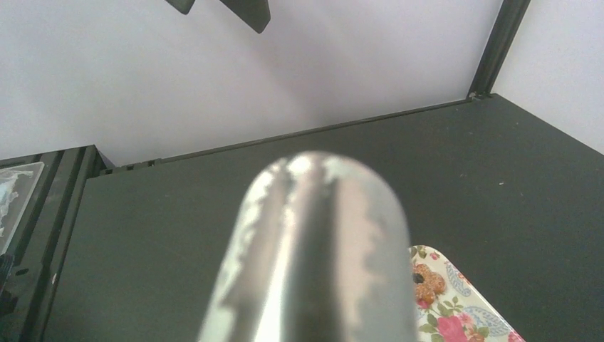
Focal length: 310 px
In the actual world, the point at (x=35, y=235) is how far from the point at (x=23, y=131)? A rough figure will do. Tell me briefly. It's about 0.18m.
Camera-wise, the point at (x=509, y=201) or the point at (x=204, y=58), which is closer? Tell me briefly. That would be the point at (x=509, y=201).
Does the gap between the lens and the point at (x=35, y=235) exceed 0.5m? No
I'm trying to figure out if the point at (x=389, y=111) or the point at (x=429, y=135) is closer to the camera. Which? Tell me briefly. the point at (x=429, y=135)
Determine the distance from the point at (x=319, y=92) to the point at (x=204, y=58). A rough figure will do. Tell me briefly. It comes to 0.19m.
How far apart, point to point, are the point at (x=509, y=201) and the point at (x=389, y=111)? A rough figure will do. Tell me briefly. Close to 0.29m.
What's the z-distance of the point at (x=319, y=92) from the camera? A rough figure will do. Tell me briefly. Around 0.53m.
